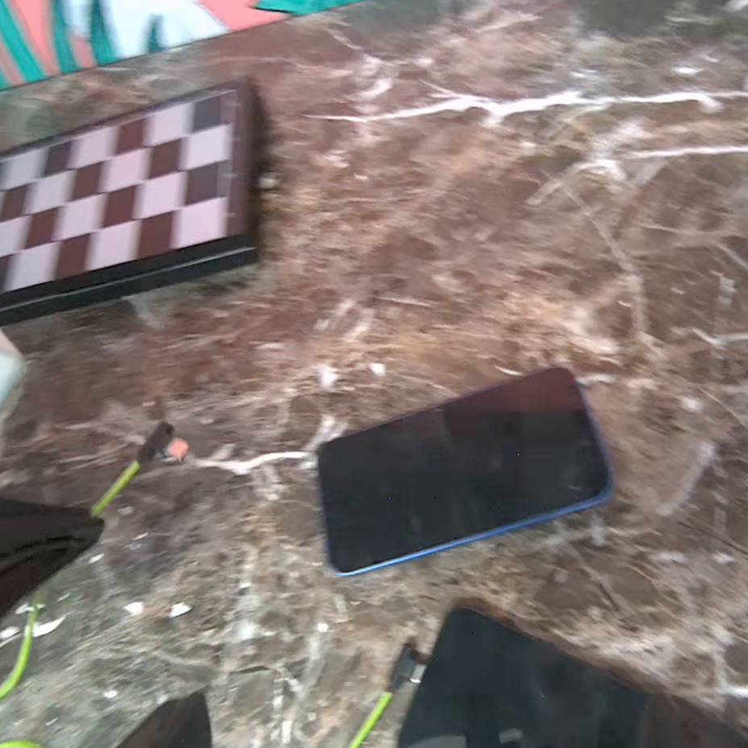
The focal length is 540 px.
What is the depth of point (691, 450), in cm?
26.3
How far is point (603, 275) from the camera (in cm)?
30.8
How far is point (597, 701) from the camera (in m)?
0.227
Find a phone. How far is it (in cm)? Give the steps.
Pixel: (470, 470)
Edge pixels: (324, 511), (596, 429)
Apparent size = sqrt((596 - 324)^2 + (511 - 429)^2) = 284 px
Real size ≈ 14.4 cm
Depth = focal length * real size / apparent size = 540 * 14.4 / 284 = 27.4 cm
